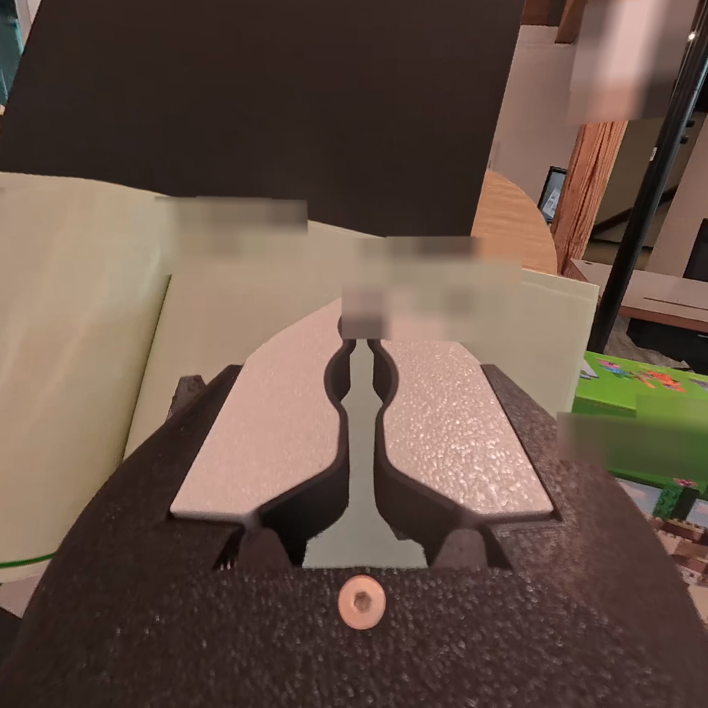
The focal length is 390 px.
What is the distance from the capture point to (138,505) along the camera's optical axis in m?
0.067

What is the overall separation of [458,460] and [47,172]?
0.268 meters

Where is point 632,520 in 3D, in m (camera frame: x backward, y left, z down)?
(-0.064, -0.044, 0.026)

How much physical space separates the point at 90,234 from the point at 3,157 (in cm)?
11.1

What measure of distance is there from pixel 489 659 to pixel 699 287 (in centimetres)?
207.9

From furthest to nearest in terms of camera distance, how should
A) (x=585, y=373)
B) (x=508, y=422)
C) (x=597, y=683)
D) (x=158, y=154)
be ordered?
(x=585, y=373) → (x=158, y=154) → (x=508, y=422) → (x=597, y=683)

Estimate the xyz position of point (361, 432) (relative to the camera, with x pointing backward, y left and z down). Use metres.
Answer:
(-0.165, -0.003, 0.031)

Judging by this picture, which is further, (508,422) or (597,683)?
(508,422)

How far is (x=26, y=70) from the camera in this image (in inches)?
8.98

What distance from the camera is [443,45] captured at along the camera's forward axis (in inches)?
6.67

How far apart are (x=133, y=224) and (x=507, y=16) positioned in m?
0.197

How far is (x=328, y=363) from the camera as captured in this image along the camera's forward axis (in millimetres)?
96

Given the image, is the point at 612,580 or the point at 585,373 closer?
the point at 612,580

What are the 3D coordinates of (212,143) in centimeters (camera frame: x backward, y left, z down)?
(-19.2, 7.1, -10.7)

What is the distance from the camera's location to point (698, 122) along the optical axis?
4.619m

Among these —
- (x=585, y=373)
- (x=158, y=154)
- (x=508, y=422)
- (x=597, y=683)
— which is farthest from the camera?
(x=585, y=373)

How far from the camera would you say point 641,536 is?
62 mm

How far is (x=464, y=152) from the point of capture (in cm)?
16.5

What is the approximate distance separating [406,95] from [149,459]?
0.180 m

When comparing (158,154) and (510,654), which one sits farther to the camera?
(158,154)

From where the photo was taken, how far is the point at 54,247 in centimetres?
18.6

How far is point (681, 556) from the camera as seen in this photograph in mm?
211

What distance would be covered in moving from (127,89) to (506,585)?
27.4cm
